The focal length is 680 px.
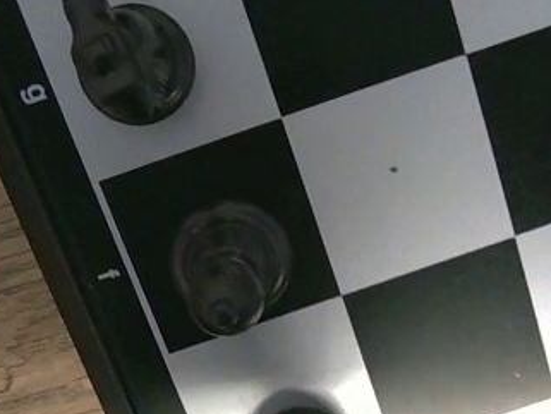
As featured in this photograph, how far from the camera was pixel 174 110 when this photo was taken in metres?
0.11

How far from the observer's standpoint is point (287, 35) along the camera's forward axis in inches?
4.32

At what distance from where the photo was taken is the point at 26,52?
0.11 metres

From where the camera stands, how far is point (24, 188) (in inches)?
4.45

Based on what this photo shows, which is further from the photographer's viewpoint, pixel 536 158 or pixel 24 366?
pixel 24 366

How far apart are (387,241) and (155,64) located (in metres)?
0.05

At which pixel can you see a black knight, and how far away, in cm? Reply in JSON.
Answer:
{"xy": [126, 59], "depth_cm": 8.3}

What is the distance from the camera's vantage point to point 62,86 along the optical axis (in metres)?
0.11

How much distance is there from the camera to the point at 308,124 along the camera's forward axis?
11.1 centimetres

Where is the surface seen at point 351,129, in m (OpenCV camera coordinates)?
(0.012, -0.012, 0.111)

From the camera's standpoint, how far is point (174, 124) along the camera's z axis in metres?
0.11

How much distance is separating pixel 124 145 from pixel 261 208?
0.080 ft

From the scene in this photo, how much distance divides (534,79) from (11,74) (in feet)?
0.28

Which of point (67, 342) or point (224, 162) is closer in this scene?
point (224, 162)

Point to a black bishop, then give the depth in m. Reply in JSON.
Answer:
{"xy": [229, 270], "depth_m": 0.084}

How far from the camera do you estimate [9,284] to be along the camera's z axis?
131mm

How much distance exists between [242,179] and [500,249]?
0.150ft

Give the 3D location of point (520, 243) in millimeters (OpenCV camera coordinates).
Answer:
(42, 6, 114)

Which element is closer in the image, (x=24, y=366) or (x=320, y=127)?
(x=320, y=127)
